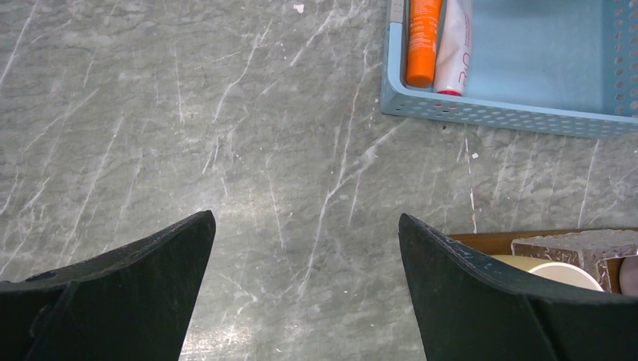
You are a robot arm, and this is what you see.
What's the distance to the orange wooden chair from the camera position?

This photo doesn't show any orange wooden chair.

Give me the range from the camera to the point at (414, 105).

About 0.319 metres.

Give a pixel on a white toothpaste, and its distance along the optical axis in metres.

(453, 44), 0.342 metres

